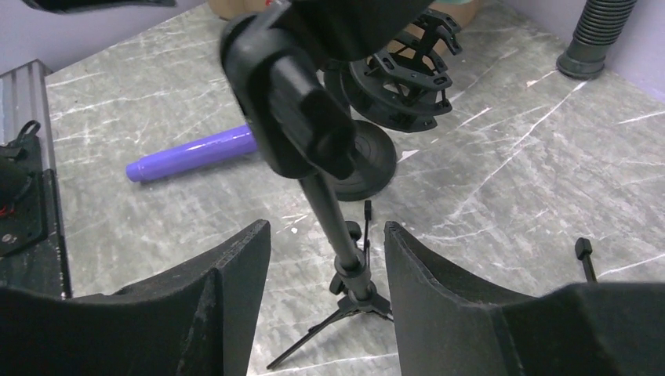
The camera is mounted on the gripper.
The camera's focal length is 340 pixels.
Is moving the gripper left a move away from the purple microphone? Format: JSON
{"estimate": false}
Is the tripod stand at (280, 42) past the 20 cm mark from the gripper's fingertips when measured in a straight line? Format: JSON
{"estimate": false}
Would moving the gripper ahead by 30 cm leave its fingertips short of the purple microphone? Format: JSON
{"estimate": false}
